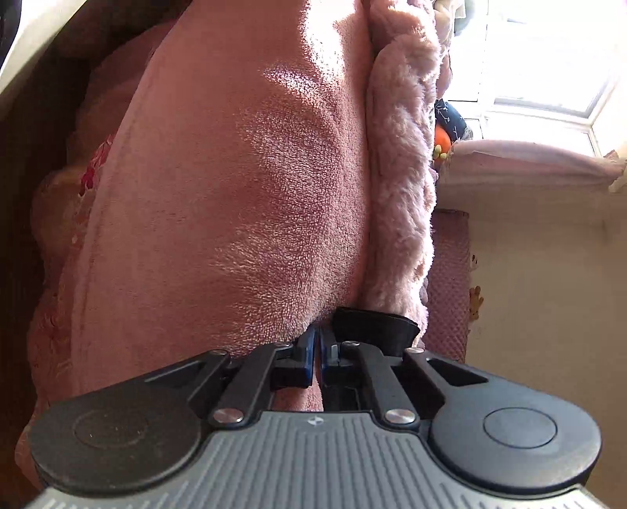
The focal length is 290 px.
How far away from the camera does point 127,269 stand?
0.449 ft

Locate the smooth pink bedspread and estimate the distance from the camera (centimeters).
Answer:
(235,196), 13.9 centimeters

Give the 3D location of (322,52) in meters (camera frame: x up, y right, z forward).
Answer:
(0.152, 0.006, 0.171)

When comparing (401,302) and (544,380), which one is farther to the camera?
(544,380)

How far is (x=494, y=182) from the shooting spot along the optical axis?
5.213ft

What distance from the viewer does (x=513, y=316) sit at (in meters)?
2.229

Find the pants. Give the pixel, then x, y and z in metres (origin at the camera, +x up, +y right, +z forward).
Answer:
[376,329], at (-0.039, 0.038, 0.172)

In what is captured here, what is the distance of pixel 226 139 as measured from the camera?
0.144 meters

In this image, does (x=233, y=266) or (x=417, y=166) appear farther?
(x=417, y=166)

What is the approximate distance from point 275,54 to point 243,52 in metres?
0.023

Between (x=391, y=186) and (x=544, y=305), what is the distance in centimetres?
288.6

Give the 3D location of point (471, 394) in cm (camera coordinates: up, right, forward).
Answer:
(-3.4, 4.1, 6.4)

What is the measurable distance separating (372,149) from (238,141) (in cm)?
11.9

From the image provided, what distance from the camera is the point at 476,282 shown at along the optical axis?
2.394 meters

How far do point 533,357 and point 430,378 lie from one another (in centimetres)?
296.9

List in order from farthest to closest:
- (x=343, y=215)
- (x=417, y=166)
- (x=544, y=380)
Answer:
1. (x=544, y=380)
2. (x=417, y=166)
3. (x=343, y=215)

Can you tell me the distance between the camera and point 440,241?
2.278m

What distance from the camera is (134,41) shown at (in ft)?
0.923

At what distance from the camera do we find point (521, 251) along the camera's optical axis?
228.5 centimetres
